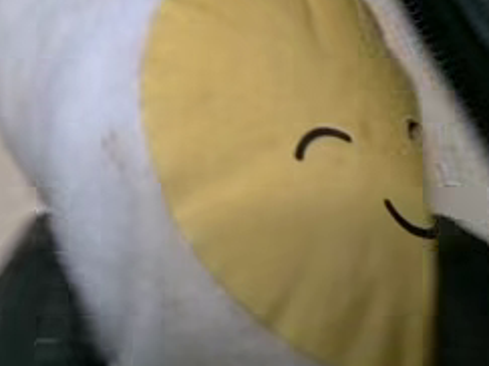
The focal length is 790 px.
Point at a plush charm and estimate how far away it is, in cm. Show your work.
Location: (208, 113)
Opposite edges: (85, 309), (426, 209)
Apparent size = √((426 - 85)² + (309 - 209)²) = 355 px
Physical size ≈ 3.1 cm
Distance = focal length · physical size / apparent size = 790 · 3.1 / 355 = 6.9 cm
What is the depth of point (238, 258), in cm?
6.1
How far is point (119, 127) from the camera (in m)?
0.067
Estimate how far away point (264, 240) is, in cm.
6.2
